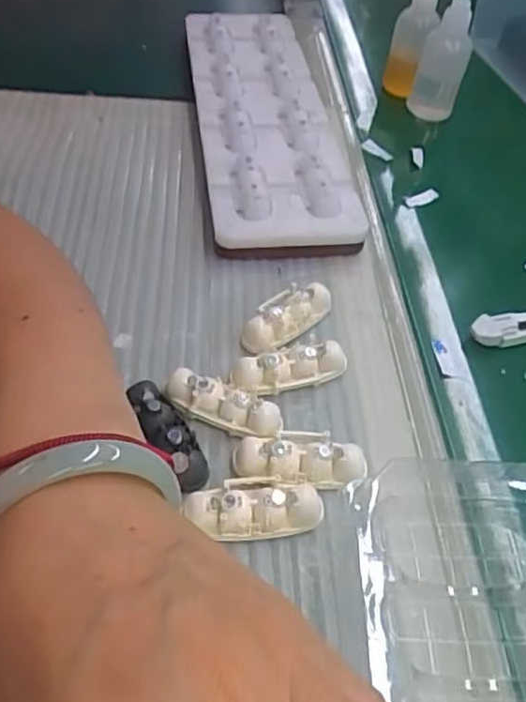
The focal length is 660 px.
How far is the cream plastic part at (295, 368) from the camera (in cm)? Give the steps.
Edges: (229, 382), (346, 356)
Actual size ≈ 6.4 cm
Apparent size = √((346 - 229)² + (382 - 356)²) = 120 px
Distance from the camera = focal length · actual size / apparent size = 660 · 6.4 / 120 = 35.2 cm
